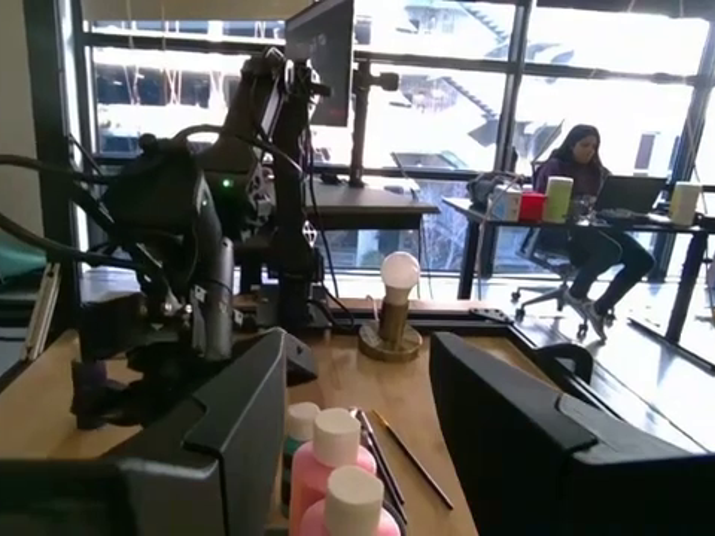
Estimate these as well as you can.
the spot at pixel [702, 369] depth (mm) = 2842
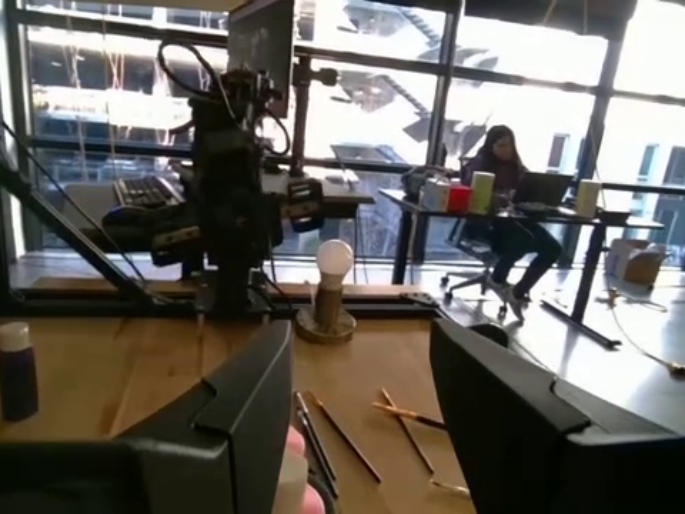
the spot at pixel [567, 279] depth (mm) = 3934
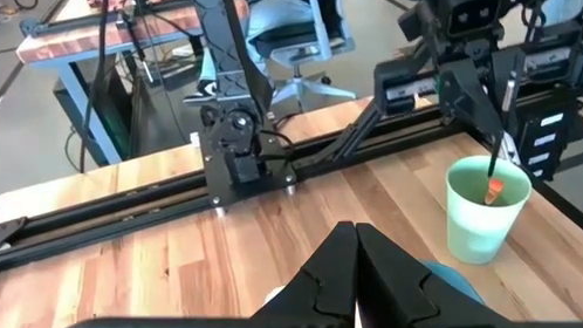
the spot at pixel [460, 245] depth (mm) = 407
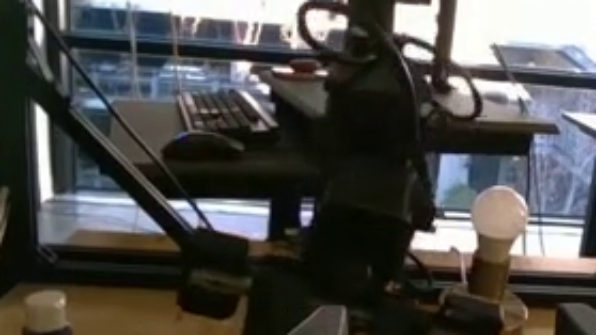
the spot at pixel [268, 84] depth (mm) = 1557
